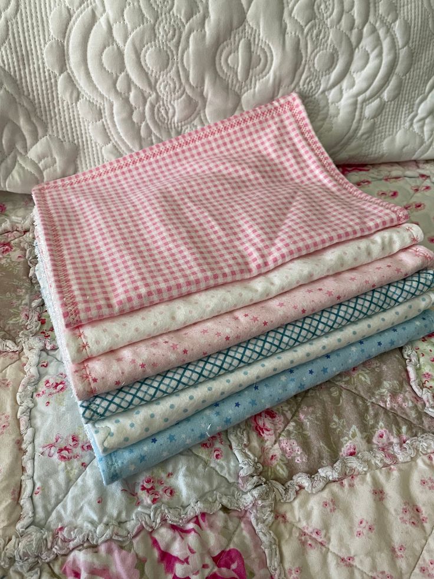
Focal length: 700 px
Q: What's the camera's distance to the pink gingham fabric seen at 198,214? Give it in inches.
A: 19.8
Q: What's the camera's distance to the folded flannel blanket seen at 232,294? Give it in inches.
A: 17.8
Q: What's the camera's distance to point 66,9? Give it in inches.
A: 20.6
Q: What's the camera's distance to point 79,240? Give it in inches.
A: 18.9
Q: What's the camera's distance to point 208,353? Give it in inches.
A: 17.1
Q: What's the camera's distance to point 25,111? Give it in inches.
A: 21.8
